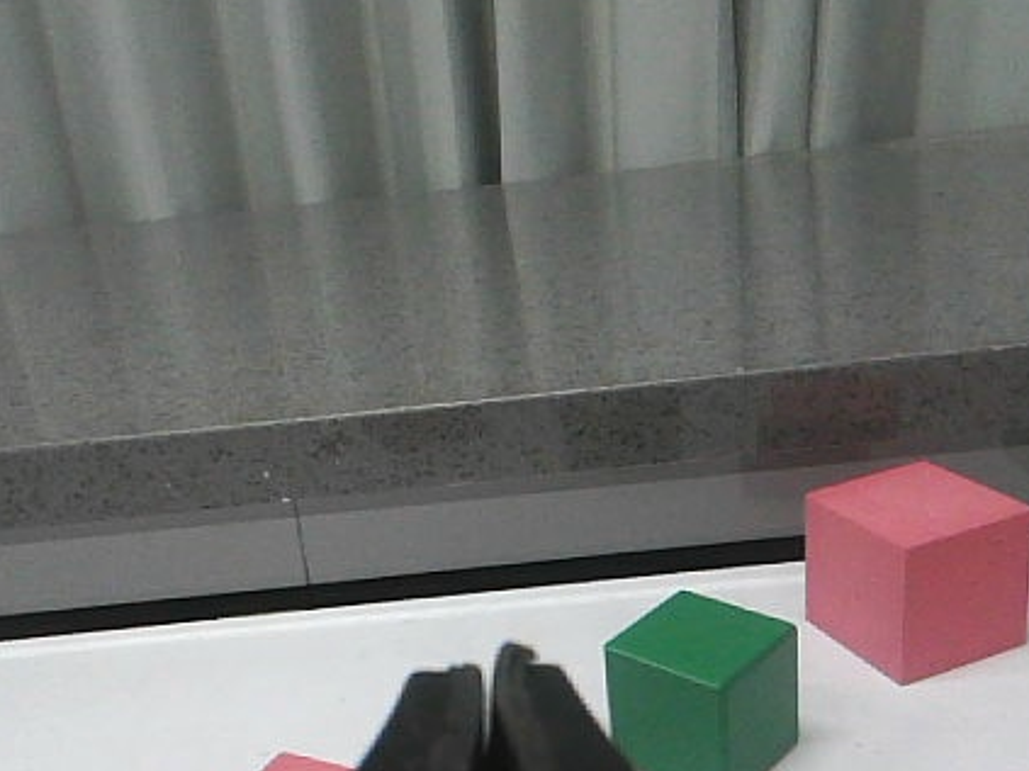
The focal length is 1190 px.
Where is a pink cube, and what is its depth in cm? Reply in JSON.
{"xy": [915, 548], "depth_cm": 43.9}
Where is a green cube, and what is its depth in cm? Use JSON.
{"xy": [701, 670], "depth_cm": 39.6}
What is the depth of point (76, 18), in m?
1.10
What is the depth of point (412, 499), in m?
0.55
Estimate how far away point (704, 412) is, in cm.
52.9
